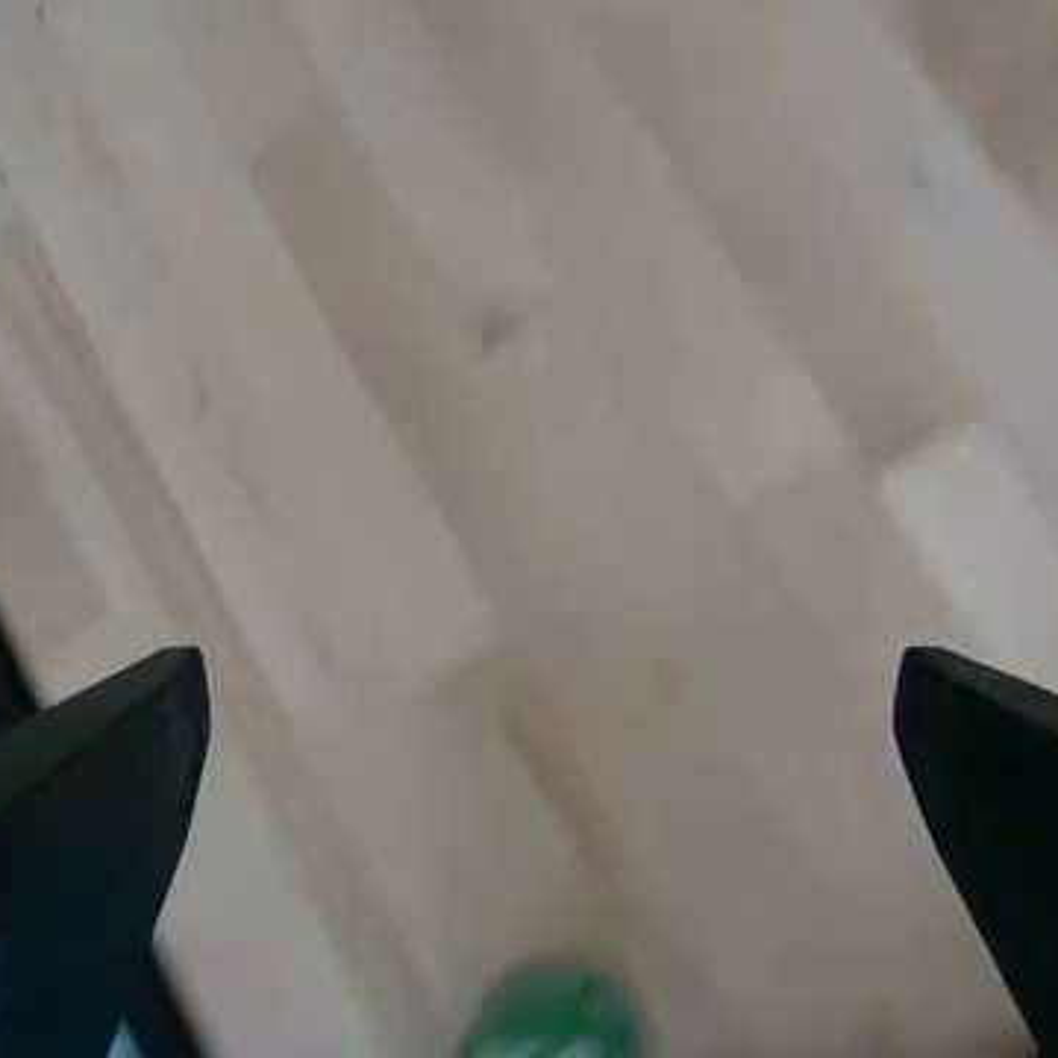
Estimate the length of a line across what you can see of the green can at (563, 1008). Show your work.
Physical size ≈ 5.7 cm
Edge pixels: (480, 1008), (636, 1008)
Size in the image = 636 - 480 = 156 px
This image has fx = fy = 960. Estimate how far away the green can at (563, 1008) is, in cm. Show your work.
Depth = focal length * physical size / size in the image = 960 * 5.7 / 156 = 35.1 cm
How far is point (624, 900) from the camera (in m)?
0.348
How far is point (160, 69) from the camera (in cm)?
42.4
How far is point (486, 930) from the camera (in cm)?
35.9
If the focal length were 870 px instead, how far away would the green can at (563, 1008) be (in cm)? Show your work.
Depth = focal length * physical size / size in the image = 870 * 5.7 / 156 = 31.8 cm
